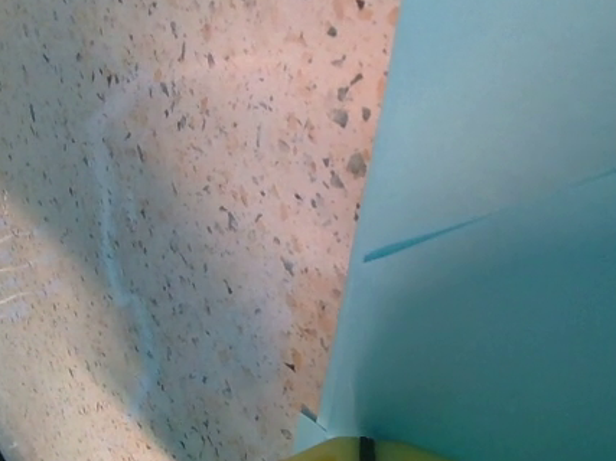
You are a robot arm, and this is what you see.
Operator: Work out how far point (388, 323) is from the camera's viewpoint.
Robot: 8.1 centimeters
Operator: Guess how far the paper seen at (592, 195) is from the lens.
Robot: 5.5 centimeters
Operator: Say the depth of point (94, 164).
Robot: 15.6 centimeters
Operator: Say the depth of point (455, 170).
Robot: 6.6 centimeters
